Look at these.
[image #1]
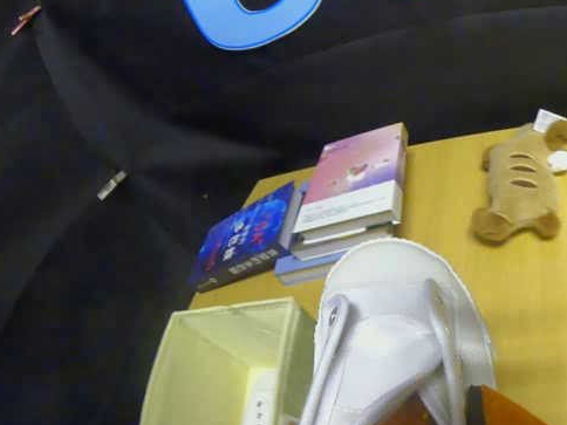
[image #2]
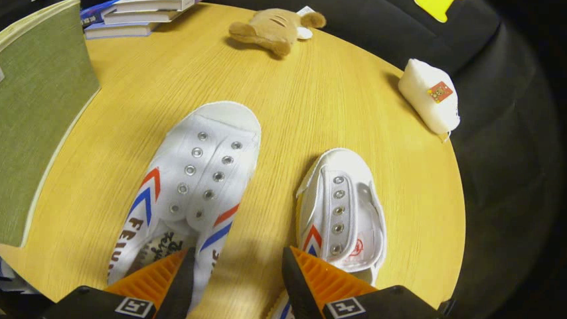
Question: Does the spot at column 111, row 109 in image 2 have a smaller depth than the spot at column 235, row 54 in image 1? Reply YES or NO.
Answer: YES

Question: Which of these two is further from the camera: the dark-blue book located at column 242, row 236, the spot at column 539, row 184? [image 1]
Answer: The dark-blue book located at column 242, row 236

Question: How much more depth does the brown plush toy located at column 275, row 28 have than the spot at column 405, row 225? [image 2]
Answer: 5.1 centimetres

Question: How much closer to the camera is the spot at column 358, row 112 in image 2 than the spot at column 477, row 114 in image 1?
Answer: 33.8 centimetres

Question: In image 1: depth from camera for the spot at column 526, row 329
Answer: 33.0 centimetres

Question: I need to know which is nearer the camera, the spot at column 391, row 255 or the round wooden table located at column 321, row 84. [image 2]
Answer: The spot at column 391, row 255

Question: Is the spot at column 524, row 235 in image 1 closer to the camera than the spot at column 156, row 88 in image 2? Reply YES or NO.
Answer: NO

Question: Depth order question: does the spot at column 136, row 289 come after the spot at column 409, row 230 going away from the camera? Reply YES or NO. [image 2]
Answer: NO

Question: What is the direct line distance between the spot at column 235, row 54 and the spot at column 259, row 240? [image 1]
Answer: 47.4 centimetres

